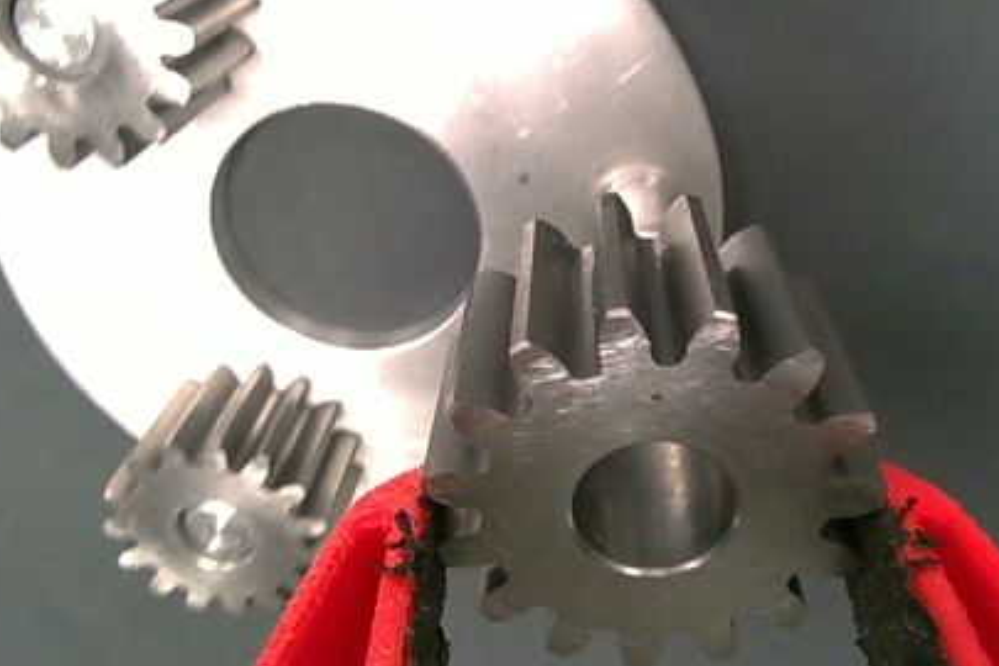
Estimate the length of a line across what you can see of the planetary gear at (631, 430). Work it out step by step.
Physical size: about 4.6 cm
Edge pixels: (536, 223), (732, 649)
Apparent size = sqrt((732 - 536)^2 + (649 - 223)^2) = 469 px
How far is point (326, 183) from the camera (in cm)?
17.9
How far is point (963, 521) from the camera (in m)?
0.079
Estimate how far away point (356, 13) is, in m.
0.158
